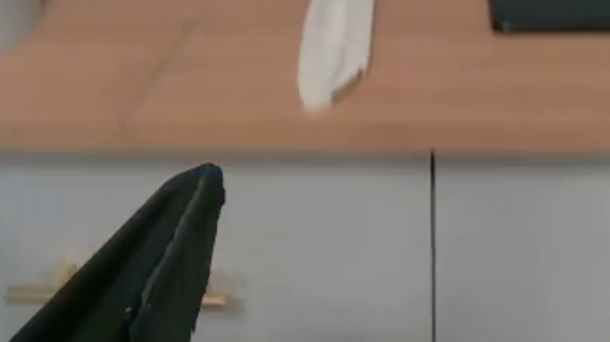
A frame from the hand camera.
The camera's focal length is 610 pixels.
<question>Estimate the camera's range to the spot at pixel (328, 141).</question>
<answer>Around 0.326 meters.</answer>
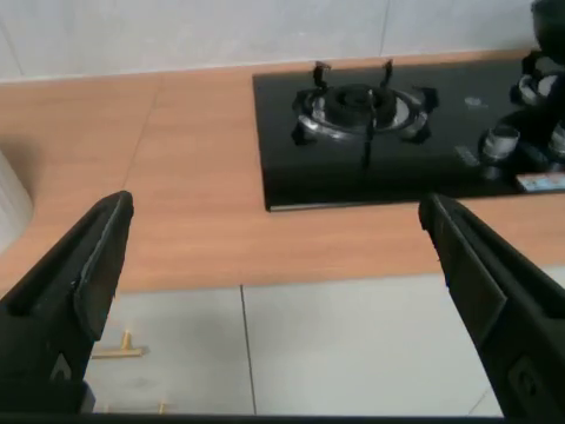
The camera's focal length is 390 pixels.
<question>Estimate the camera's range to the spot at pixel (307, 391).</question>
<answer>Around 0.676 meters.</answer>
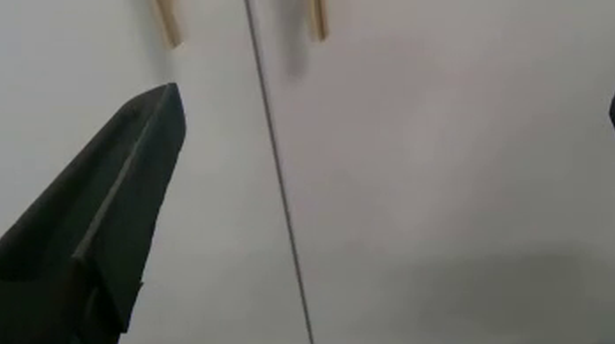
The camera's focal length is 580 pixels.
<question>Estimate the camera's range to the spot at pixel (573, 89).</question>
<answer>Around 0.354 meters.</answer>
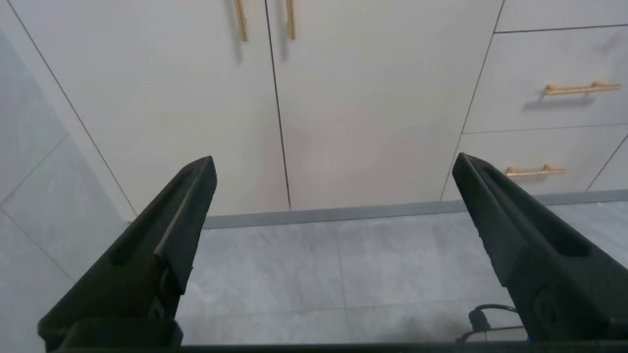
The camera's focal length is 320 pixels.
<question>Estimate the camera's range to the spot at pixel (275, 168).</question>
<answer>Around 0.757 meters.</answer>
